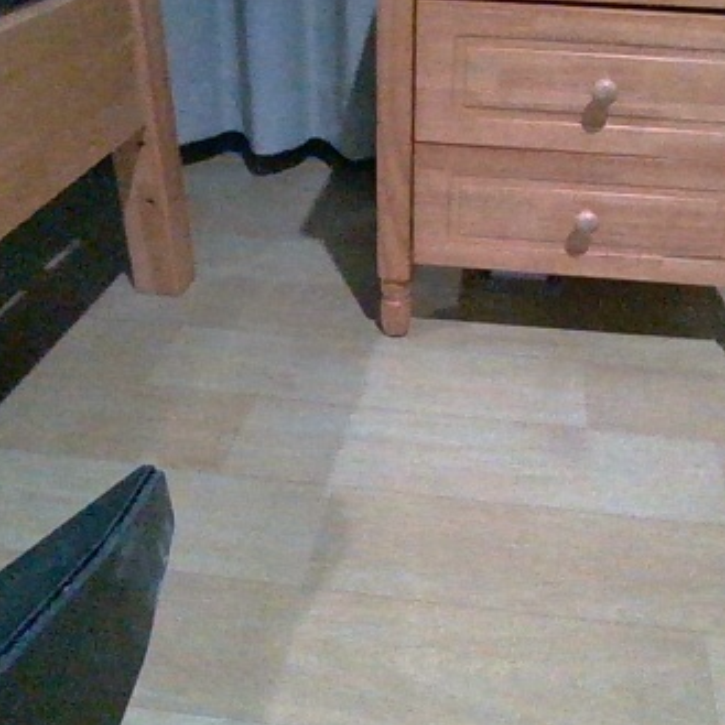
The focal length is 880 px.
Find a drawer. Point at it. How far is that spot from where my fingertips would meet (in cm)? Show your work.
Where the fingertips would meet: at (517, 506), depth: about 10.2 cm
Drawer: at (512, 76), depth: about 86.7 cm
Ahead = object depth - fingertip depth = 86.7 - 10.2 = 76.5 cm
Right of the fingertips: about 6.2 cm
Down from the fingertips: about -26.3 cm
Straight-line distance = sqrt(ahead^2 + right^2 + down^2) = sqrt(76.5^2 + 6.2^2 + (-26.3)^2) = 81.1 cm
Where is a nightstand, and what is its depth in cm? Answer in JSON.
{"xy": [613, 42], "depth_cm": 84.2}
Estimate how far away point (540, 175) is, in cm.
91.7
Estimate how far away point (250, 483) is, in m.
0.82
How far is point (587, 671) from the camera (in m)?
0.65
